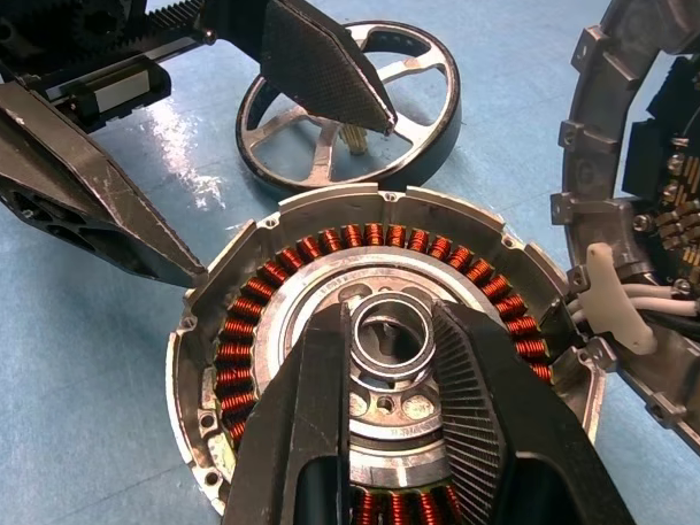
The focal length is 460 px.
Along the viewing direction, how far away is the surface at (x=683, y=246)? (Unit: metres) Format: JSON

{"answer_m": 0.083}

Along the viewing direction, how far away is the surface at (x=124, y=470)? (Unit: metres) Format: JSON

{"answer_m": 0.120}

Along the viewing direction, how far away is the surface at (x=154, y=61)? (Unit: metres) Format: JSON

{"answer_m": 0.142}

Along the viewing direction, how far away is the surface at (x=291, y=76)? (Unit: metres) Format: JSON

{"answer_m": 0.142}

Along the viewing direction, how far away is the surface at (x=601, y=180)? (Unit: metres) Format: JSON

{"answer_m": 0.097}

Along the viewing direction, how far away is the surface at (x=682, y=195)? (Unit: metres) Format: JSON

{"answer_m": 0.082}

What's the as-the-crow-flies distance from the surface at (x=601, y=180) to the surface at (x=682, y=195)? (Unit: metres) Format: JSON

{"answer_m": 0.017}

